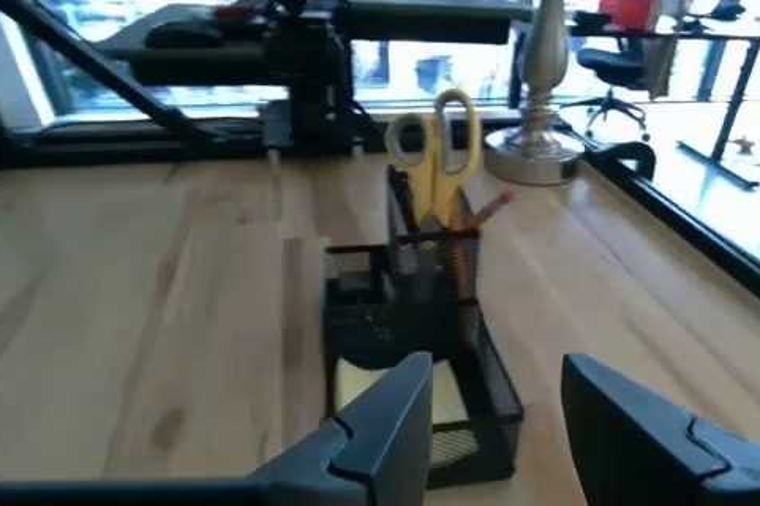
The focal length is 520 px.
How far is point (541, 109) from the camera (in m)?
0.634
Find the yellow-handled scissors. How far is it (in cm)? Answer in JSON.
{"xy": [436, 179], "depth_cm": 36.9}
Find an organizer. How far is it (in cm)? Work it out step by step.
Position in the image: (402, 309)
Edges: (324, 354), (481, 315)
Apparent size = sqrt((481 - 324)^2 + (354 - 315)^2) = 162 px
Physical size: about 10.5 cm
Distance from the camera = focal length * physical size / apparent size = 520 * 10.5 / 162 = 33.7 cm
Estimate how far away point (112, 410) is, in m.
0.312
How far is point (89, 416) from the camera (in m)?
0.307
